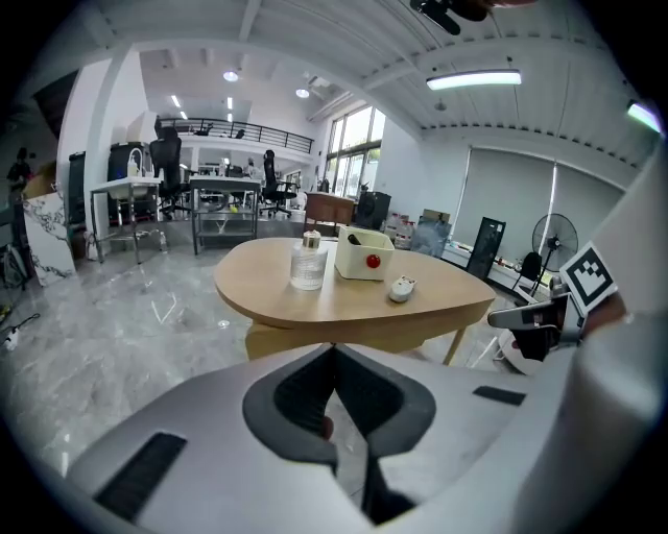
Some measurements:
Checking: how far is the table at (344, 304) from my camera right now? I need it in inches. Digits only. 10.5
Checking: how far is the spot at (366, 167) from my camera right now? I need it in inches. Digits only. 180.1
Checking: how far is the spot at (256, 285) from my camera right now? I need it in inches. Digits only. 10.7
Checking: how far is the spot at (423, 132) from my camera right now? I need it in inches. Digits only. 107.9
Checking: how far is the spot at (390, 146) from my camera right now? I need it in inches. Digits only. 137.6
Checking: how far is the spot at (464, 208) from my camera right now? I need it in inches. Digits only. 102.2
